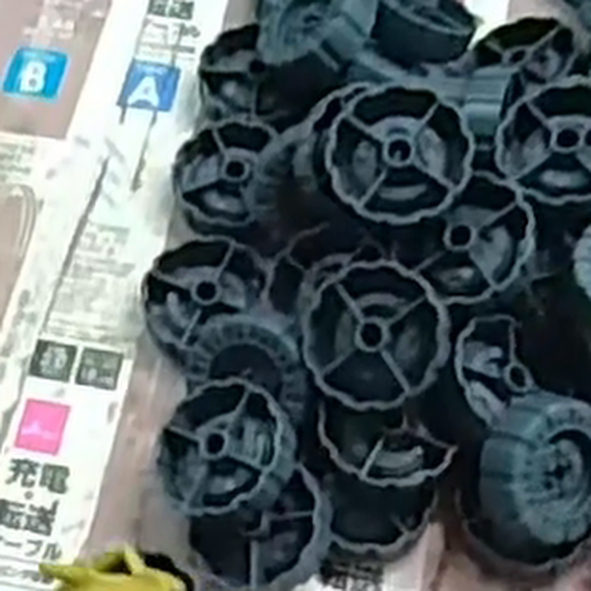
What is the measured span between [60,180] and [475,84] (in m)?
0.14

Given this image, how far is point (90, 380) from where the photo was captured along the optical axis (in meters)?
0.39

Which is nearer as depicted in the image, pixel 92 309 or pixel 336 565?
pixel 336 565

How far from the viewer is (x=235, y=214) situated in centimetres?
41.1

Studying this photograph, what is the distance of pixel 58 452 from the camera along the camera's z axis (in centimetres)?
38.2

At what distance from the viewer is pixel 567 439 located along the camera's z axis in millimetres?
352

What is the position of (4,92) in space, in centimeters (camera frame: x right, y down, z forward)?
(-9.9, -6.8, 44.7)

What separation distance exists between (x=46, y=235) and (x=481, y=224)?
0.462ft

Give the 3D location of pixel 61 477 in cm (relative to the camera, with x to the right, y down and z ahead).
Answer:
(-6.9, 5.3, 37.9)

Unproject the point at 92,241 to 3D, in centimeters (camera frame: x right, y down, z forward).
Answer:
(-6.5, -1.7, 41.9)

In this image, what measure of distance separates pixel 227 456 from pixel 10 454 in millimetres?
73

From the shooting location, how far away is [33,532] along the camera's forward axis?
1.213ft

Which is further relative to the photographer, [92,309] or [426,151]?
[92,309]

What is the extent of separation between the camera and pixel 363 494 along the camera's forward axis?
1.191ft

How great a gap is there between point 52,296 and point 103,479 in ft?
0.21

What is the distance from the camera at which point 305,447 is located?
36.1cm

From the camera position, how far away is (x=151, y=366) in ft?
1.29

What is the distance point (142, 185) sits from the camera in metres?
0.43

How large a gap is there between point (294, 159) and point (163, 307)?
0.06 meters

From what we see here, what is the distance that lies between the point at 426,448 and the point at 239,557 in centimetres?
6.0
